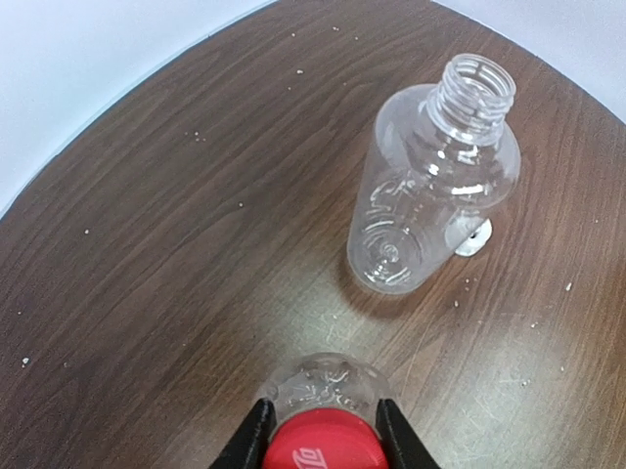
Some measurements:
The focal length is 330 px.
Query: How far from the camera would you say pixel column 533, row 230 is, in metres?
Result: 0.268 m
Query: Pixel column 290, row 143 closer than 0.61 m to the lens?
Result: yes
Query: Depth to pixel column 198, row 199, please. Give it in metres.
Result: 0.269 m
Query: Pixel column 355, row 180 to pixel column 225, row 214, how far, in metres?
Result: 0.114 m
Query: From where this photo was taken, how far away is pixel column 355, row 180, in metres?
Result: 0.281 m
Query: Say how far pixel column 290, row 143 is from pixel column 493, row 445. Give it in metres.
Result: 0.310 m
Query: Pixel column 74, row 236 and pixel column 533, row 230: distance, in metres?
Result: 0.435 m
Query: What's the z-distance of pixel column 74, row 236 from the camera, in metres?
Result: 0.252 m
